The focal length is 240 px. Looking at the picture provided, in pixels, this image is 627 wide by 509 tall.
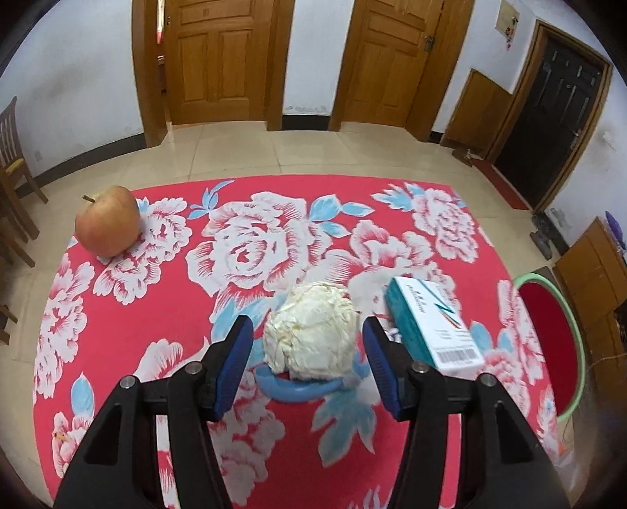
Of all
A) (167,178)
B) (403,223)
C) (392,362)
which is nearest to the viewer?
(392,362)

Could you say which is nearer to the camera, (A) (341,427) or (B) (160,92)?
(A) (341,427)

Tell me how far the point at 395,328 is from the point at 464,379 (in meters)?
0.112

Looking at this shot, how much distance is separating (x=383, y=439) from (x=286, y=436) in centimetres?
6.7

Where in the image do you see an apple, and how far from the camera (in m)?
[107, 221], 0.149 m

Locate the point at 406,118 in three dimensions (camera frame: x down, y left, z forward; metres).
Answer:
(-1.349, -0.918, 1.885)

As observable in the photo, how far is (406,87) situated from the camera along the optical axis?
63.15 inches

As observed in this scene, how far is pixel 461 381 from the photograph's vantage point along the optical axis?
0.221 ft

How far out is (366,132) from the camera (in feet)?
5.611

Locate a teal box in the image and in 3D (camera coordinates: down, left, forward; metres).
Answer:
(432, 327), at (0.045, -0.081, 0.141)

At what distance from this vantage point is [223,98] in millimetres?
1408

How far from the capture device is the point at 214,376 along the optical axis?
0.233 ft

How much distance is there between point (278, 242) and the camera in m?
0.218

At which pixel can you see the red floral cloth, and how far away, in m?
(156, 313), 0.160 m

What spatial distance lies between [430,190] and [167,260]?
0.346 metres

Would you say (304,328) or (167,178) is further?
(167,178)

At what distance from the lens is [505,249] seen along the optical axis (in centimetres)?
113.1

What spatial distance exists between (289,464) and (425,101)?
2379mm

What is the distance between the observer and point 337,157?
1391 mm

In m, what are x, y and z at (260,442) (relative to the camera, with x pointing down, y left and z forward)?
(0.117, 0.033, 0.119)

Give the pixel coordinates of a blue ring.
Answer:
(298, 392)
